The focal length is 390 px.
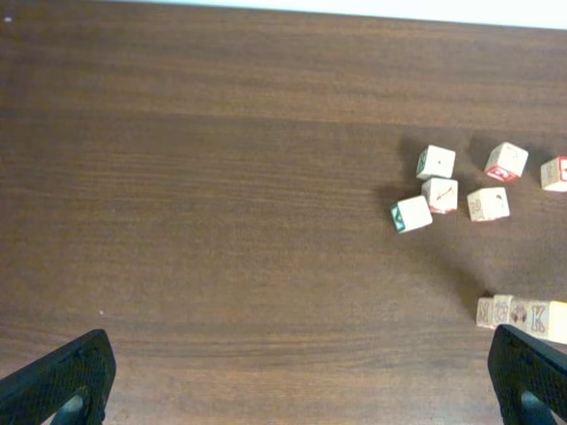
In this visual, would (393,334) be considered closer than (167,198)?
Yes

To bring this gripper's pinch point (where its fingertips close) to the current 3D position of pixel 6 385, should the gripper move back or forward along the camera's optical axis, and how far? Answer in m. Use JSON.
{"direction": "back", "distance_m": 0.026}

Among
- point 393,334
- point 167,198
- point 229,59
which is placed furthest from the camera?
point 229,59

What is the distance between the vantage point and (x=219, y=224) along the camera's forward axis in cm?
42.7

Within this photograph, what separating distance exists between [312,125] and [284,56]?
3.87 inches

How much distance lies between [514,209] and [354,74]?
0.248 meters

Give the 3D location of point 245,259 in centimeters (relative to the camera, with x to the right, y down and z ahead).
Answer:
(-4.1, 5.1, 41.9)

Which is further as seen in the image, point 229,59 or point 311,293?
point 229,59

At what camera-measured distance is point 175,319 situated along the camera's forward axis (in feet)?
1.331

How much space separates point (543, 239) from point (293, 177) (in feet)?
0.977

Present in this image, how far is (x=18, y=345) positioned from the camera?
400mm

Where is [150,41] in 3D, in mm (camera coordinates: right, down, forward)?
(-162, -209, 477)

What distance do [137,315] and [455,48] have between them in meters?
0.493

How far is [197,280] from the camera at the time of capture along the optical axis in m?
0.414

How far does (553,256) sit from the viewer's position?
419 millimetres

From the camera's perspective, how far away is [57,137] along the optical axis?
0.449 m

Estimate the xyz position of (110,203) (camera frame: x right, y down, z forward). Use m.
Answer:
(-0.190, -0.010, 0.432)

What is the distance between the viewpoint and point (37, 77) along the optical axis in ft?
1.528

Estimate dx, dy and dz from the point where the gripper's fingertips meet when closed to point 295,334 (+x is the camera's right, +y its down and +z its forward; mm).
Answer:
(9, 94, 307)

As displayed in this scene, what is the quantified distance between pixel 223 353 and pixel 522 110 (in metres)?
0.455

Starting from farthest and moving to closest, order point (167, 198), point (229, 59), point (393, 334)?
point (229, 59) > point (167, 198) > point (393, 334)

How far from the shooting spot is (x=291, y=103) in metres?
0.459

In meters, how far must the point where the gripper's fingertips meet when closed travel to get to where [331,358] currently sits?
0.328

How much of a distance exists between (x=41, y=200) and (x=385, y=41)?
445mm

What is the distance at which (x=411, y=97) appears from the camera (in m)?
0.461

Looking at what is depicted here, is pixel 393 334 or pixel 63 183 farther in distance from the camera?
pixel 63 183

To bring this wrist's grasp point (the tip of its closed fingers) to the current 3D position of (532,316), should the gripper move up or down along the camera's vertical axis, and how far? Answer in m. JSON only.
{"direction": "down", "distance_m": 0.055}
